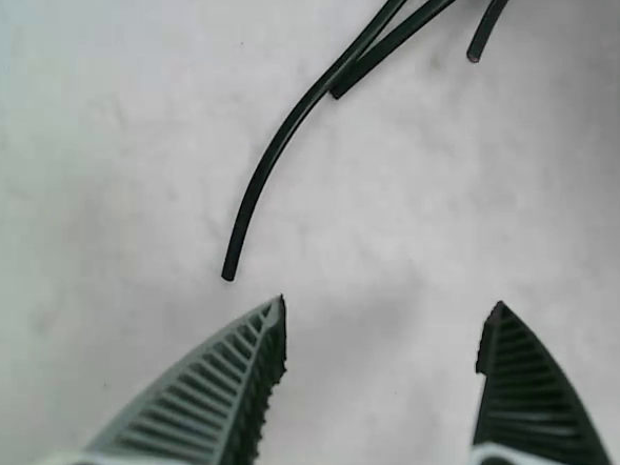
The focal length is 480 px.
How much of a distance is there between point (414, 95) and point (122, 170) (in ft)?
0.31

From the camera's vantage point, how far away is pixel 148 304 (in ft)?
0.51

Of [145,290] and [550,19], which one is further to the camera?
[145,290]

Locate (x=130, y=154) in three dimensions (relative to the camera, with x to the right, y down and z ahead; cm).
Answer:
(-5.9, -2.6, 15.6)

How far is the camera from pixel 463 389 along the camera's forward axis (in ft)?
0.46

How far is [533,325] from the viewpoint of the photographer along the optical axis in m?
0.14

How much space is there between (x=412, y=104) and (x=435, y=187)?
1.00 inches

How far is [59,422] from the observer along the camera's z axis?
162 millimetres

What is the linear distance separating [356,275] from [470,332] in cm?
3.6

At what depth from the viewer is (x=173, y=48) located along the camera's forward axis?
153mm

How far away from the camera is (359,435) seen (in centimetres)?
14.5

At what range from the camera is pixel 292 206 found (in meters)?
0.15

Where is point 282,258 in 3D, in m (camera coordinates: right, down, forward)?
(-0.008, 0.008, 0.148)

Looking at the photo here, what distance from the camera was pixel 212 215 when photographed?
0.497 feet

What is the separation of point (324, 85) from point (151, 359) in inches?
4.03

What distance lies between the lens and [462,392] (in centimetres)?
14.0

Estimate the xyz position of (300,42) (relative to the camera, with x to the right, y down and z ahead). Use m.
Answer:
(-0.003, -0.058, 0.146)

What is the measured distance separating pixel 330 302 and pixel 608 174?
0.09 m

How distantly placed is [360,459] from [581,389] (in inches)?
2.57

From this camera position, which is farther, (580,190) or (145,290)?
(145,290)
